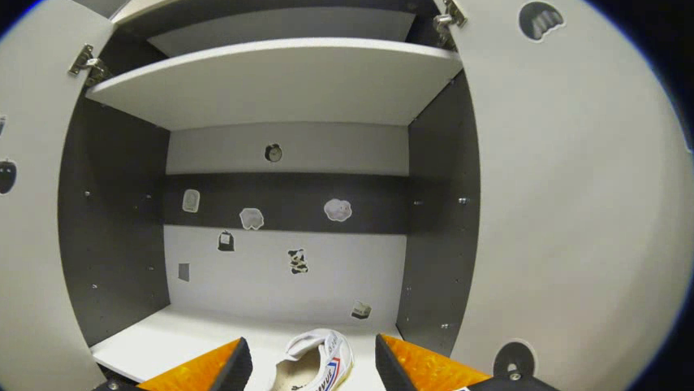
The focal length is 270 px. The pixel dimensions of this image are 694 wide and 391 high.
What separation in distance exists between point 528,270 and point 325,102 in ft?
1.227

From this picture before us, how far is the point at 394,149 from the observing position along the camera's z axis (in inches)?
19.26

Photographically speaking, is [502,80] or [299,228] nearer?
[502,80]

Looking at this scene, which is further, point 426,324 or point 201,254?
point 201,254

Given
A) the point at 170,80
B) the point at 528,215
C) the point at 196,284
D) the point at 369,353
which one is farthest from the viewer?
the point at 196,284

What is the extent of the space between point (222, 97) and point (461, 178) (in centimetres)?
35.5

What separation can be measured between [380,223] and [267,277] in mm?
246

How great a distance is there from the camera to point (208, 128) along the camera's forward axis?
0.465 metres

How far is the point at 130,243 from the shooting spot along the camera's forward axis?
0.337 meters

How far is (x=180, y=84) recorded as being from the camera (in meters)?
0.275

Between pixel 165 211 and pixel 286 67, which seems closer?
pixel 286 67

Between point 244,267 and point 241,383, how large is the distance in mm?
386

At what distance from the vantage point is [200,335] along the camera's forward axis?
0.344 metres

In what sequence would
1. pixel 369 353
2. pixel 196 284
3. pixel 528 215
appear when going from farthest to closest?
pixel 196 284 > pixel 369 353 > pixel 528 215

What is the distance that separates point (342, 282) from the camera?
1.537ft

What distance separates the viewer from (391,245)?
47.8 cm

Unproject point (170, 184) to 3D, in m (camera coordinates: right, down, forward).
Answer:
(-0.363, -0.033, 0.453)

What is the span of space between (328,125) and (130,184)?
0.392m

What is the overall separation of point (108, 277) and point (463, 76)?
0.597 metres

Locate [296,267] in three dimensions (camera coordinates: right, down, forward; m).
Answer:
(-0.093, 0.154, 0.465)

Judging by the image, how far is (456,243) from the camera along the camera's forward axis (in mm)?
272

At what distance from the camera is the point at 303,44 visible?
9.31 inches

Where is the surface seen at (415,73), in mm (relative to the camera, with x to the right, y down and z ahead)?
(92, -177, 293)
